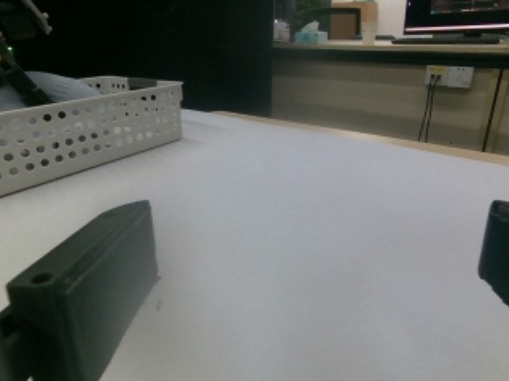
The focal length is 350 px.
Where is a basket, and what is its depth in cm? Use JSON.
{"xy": [23, 146], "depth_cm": 35.7}
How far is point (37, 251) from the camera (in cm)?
26.5
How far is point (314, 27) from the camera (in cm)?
185.5
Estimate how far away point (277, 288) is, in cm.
22.2
